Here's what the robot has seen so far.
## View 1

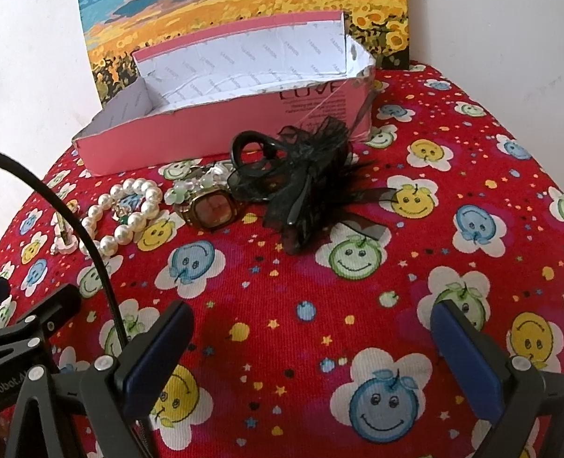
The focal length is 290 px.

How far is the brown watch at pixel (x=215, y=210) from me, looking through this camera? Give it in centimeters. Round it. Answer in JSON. {"result_cm": 17}
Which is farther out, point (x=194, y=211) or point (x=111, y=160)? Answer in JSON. {"result": "point (x=111, y=160)"}
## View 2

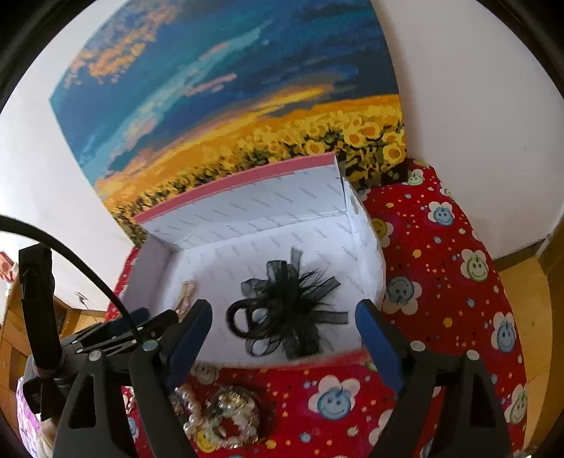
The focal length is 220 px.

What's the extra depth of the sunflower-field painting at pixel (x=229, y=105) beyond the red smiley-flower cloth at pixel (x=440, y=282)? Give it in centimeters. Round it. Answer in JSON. {"result_cm": 5}
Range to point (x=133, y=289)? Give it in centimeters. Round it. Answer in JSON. {"result_cm": 24}
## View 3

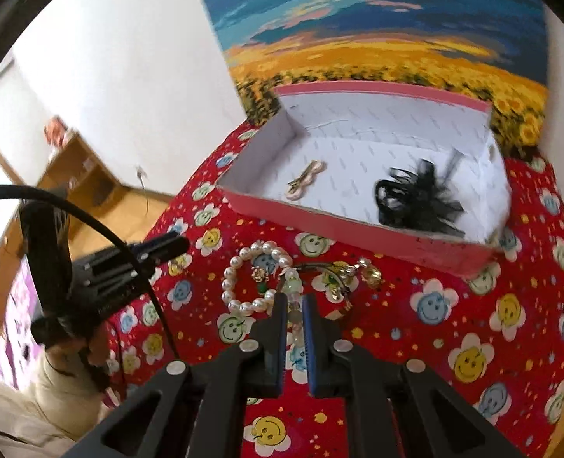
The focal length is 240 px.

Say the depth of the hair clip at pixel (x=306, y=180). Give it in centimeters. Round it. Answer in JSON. {"result_cm": 27}
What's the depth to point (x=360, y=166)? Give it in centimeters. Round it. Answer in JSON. {"result_cm": 27}
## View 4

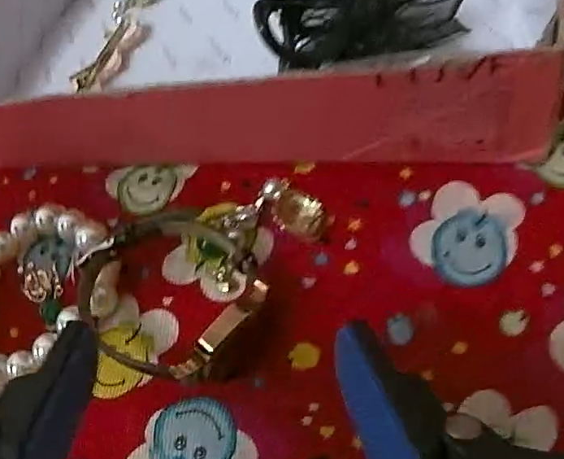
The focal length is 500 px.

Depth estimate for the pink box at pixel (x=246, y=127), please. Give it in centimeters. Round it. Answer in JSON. {"result_cm": 17}
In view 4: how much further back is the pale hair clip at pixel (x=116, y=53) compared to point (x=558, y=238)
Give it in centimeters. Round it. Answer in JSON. {"result_cm": 9}
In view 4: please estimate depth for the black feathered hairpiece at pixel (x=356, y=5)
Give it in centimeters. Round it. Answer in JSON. {"result_cm": 17}
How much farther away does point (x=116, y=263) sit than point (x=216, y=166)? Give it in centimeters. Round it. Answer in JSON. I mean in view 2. {"result_cm": 29}
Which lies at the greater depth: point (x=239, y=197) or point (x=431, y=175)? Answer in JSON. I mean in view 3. {"result": "point (x=239, y=197)"}
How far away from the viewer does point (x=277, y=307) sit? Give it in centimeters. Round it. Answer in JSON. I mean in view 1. {"result_cm": 13}
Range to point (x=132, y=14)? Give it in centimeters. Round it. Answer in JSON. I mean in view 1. {"result_cm": 30}
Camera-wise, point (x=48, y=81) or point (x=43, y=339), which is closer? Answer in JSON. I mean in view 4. {"result": "point (x=43, y=339)"}
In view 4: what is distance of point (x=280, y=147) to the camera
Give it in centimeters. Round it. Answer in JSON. {"result_cm": 18}
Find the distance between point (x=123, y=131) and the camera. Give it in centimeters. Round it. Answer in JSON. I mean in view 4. {"result_cm": 18}
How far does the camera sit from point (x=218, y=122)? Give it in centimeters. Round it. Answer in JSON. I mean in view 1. {"result_cm": 20}
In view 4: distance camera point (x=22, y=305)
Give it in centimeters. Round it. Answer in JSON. {"result_cm": 18}
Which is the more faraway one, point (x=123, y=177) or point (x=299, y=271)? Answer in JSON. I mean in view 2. {"result": "point (x=123, y=177)"}
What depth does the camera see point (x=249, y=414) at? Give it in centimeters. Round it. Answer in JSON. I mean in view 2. {"result_cm": 13}
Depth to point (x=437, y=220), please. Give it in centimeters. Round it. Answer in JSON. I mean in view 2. {"result_cm": 19}
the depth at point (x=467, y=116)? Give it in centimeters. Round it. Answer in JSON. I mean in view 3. {"result_cm": 17}
